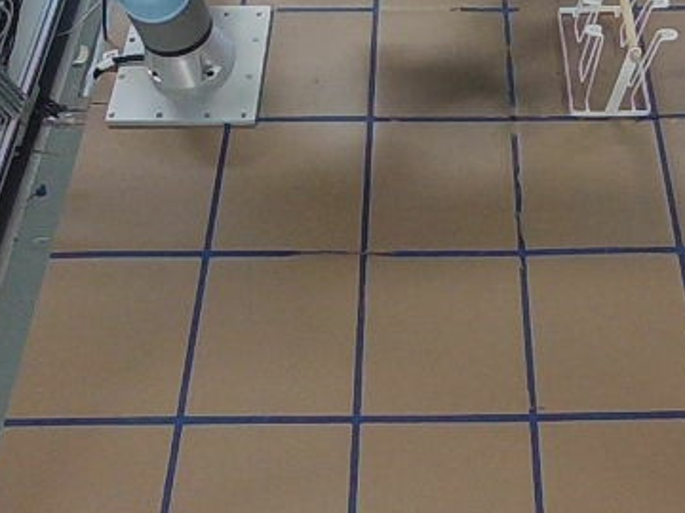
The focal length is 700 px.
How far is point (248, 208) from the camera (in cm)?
110.0
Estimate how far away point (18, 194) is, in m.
2.014
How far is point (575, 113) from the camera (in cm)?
118.1
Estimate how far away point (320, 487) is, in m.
0.906
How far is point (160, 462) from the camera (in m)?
0.920
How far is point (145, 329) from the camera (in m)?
1.007
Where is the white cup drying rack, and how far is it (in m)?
(609, 57), 1.235 m
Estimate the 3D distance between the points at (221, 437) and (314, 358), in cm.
15.6
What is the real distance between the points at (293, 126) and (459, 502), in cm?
62.8
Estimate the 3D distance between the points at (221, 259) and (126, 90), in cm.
36.1
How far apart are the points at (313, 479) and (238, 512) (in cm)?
9.8
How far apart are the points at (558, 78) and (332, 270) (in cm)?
50.6
